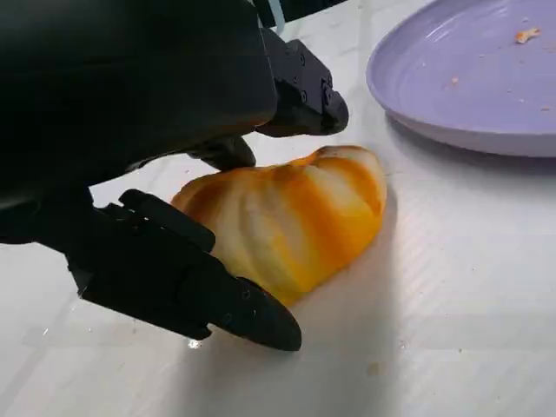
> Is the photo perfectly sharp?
No, the image looks somewhat soft and slightly blurry.
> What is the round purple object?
A plate
> Find the distance between the surface at (483, 355) and the camera. Measure in cm.
Approximately 10.2 cm.
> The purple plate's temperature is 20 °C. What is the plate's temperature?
The plate's temperature is 20 °C.
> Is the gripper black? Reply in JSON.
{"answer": "yes"}
> Along the camera's viewing axis, how much farther is the surface at (354, 84) than the spot near (295, 221)? Measure in cm.
Approximately 13.4 cm.
